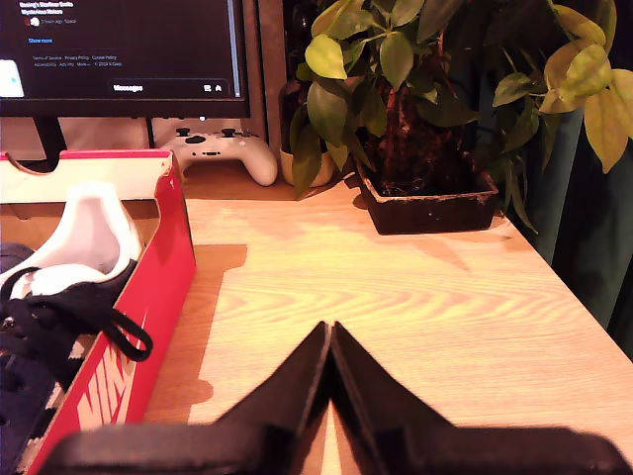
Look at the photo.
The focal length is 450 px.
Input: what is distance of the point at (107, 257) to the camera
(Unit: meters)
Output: It's 0.310 meters away.
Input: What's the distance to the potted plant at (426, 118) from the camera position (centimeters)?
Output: Depth: 41.4 centimeters.
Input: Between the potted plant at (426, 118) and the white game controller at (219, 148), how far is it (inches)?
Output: About 10.3 inches, straight-line.
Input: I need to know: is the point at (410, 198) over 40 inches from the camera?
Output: no
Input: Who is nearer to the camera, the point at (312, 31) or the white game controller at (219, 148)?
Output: That's the point at (312, 31).
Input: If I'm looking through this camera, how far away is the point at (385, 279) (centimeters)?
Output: I'd estimate 38.8 centimeters.
